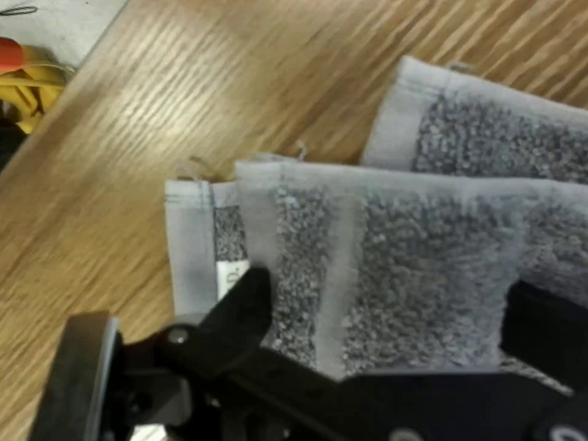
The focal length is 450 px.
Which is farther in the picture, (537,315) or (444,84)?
(444,84)

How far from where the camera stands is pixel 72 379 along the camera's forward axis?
0.09 metres

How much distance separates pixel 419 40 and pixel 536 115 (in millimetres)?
42

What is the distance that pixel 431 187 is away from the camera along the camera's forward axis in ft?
0.44

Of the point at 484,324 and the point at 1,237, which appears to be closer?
the point at 484,324

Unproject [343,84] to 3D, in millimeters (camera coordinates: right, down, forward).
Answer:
(16, -44, 144)

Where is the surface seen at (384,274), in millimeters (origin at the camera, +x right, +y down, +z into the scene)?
(29, 17, 142)

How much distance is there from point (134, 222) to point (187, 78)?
5.5 centimetres

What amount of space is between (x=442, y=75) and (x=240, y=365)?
0.340 feet

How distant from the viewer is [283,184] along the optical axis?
14.3cm

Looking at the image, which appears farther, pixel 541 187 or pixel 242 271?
pixel 242 271

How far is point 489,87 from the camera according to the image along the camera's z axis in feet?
0.44

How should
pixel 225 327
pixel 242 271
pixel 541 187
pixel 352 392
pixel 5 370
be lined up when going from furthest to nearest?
pixel 5 370 → pixel 242 271 → pixel 541 187 → pixel 225 327 → pixel 352 392

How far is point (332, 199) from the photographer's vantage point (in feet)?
0.46

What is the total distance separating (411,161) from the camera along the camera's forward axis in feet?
0.46

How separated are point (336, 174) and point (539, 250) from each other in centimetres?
6.6

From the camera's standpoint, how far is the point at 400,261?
0.459 feet

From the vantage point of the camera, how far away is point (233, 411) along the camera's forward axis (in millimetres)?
92

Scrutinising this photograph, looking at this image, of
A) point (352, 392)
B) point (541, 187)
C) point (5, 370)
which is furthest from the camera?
point (5, 370)

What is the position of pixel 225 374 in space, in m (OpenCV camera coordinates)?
(-0.014, 0.032, 0.093)

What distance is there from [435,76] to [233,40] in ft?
0.21

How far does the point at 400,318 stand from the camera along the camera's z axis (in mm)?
143

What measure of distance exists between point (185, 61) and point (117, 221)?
0.06m
